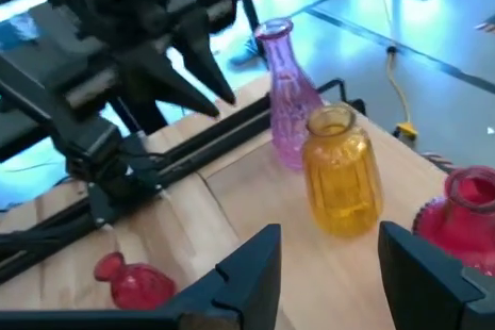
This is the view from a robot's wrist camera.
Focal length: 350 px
For alignment with the pink vase at (295,97), the direction of travel is left.
For alignment with the amber vase at (340,163), the direction of travel is right.
For alignment with the red vase at (465,220), the direction of travel is right.
The estimated depth of the pink vase at (295,97) from the camera is 34.2 centimeters.
Along the tool axis, the amber vase at (340,163) sits beyond the tool tip by 14.8 centimeters.
